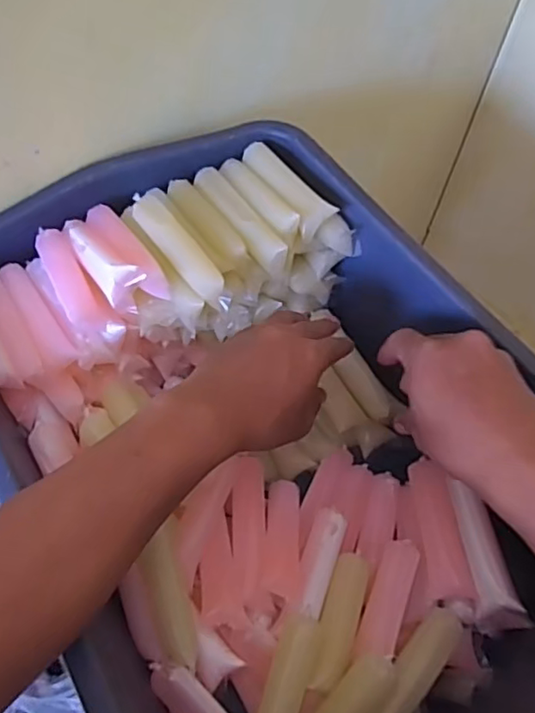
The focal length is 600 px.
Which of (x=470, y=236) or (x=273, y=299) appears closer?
(x=273, y=299)

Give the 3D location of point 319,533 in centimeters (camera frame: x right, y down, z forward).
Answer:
(3.7, 13.4, 45.4)

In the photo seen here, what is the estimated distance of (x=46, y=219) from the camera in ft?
1.610

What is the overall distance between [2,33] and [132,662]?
445mm

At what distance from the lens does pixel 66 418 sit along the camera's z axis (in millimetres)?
457

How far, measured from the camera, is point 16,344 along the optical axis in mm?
447

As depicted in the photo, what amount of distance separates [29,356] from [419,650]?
0.351m

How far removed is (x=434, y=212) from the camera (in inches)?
40.95

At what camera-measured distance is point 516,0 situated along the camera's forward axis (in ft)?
2.603

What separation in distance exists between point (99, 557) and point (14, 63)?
36.2 centimetres

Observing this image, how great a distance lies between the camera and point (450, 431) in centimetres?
37.5

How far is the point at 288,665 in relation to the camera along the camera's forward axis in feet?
1.262

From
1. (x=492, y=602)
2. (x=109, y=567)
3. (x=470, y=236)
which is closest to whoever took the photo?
(x=109, y=567)

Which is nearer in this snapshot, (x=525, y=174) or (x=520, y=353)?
(x=520, y=353)

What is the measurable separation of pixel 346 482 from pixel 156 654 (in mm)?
206

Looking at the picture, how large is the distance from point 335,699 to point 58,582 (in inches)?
8.35

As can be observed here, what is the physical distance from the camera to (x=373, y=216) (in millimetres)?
503

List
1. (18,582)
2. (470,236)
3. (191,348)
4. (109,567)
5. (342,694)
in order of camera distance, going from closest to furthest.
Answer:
(18,582) → (109,567) → (342,694) → (191,348) → (470,236)

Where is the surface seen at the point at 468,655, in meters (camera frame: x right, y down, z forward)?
(0.140, 0.214, 0.439)

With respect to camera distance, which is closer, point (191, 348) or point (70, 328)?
point (70, 328)

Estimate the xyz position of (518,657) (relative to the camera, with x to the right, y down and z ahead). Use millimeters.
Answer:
(176, 217, 446)

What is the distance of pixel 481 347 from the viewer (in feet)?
1.297

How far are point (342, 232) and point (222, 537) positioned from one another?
265 millimetres
